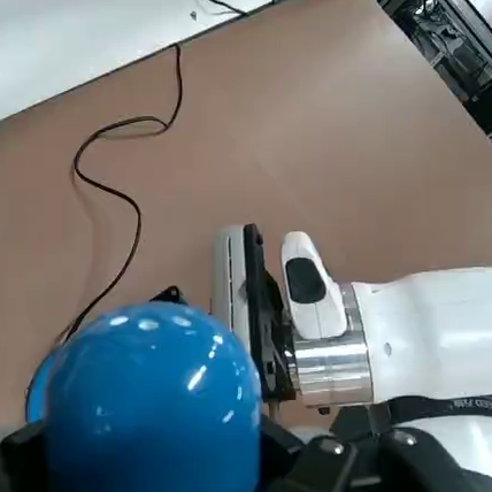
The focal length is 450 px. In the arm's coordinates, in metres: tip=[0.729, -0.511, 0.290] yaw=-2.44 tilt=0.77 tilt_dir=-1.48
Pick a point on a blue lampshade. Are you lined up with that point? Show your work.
Blue lampshade: at (150, 408)
Where the gripper would land if lowered vertically: (168, 391)
Offset right in the image ≈ -0.026 m
Offset up in the image ≈ -0.012 m
Image right, in the arm's axes = (cos(yaw), sin(yaw)) = (cos(-2.44), sin(-2.44)) = (-0.764, -0.645)
Image up, in the arm's axes = (-sin(yaw), cos(yaw)) = (0.645, -0.764)
Move = offset right · image right + offset up · image up = -0.026 · (-0.764, -0.645) + (-0.012) · (0.645, -0.764) = (0.012, 0.026) m
Goal = tip + move = (0.729, -0.511) + (0.012, 0.026) = (0.741, -0.485) m
Distance to move = √(0.012² + 0.026²) = 0.029 m
Lined up (within 0.02 m)? 0.029 ≥ 0.02, so no
